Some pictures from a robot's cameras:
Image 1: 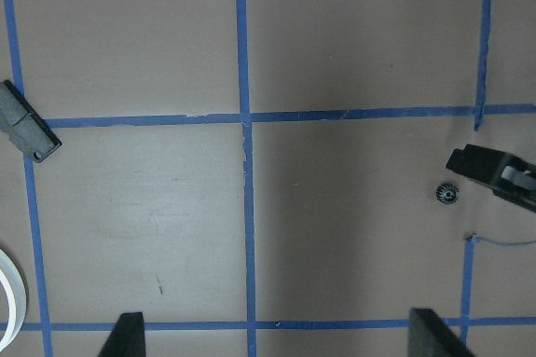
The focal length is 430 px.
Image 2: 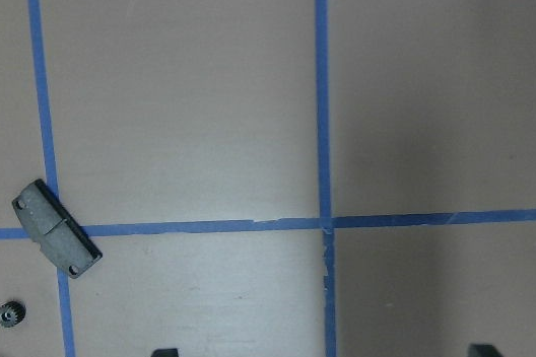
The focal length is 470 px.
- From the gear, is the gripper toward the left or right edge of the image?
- Right.
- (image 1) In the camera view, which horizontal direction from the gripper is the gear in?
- Right.
